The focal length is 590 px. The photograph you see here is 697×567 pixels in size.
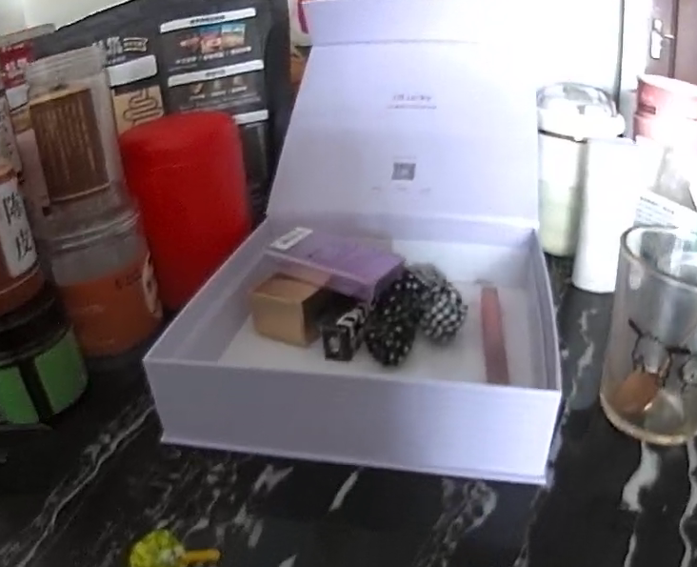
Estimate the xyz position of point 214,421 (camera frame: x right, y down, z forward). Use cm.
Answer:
(-7.5, 7.5, 31.4)

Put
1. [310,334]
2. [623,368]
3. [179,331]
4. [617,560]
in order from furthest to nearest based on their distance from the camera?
1. [310,334]
2. [179,331]
3. [623,368]
4. [617,560]

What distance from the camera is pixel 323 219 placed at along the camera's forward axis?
0.488 metres

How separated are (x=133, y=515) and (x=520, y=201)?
363mm

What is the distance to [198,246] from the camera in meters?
0.445

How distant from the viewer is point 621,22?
95.2 cm

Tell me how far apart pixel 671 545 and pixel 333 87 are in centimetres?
48.0

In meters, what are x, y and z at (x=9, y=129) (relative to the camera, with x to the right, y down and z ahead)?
(-0.238, -0.125, 0.364)

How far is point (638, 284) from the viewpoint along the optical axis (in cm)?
27.6

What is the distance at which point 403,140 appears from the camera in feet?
1.660

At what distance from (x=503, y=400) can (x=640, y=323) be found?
89mm

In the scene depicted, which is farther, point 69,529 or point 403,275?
point 403,275

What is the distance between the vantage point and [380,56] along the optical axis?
0.565 m

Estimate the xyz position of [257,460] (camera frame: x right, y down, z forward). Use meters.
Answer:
(-0.051, 0.097, 0.312)

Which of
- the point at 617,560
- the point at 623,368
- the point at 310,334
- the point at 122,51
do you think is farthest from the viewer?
the point at 122,51

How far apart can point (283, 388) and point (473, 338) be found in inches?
6.57

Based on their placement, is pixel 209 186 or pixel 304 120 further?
pixel 304 120

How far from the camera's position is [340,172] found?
50.1 centimetres

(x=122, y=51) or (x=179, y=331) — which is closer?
(x=179, y=331)

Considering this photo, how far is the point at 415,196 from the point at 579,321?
0.164 m

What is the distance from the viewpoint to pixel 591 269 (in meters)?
0.472

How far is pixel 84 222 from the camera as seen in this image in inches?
14.67

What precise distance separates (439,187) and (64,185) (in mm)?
287
